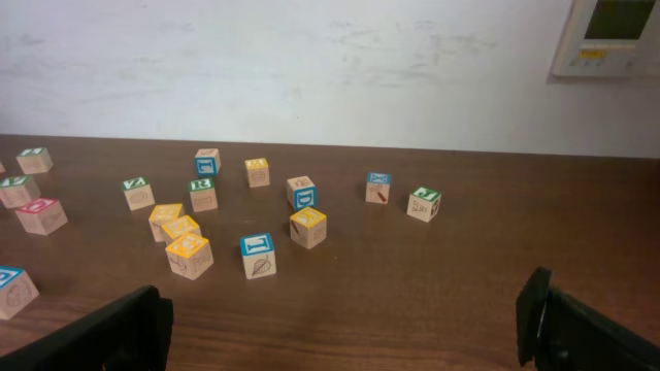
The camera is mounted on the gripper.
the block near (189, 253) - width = 46 mm
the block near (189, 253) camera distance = 321 mm
